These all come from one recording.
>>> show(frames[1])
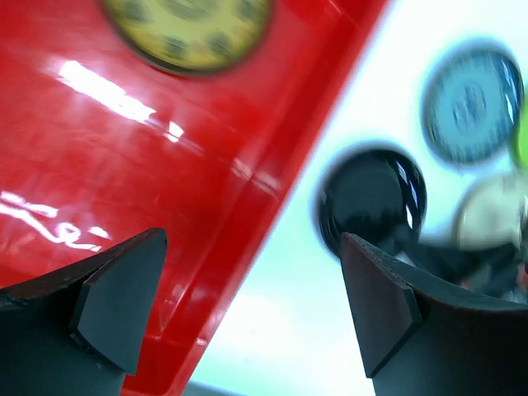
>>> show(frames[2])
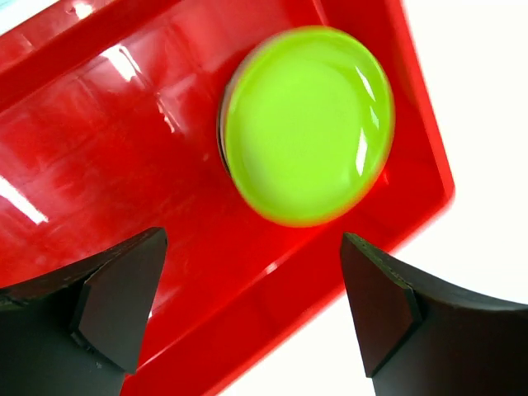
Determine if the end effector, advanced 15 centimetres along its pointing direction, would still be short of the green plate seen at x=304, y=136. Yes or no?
no

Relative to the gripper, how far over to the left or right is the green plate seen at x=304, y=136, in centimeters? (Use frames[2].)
3.7 centimetres right

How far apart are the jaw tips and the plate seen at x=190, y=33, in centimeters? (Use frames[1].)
22.3 centimetres

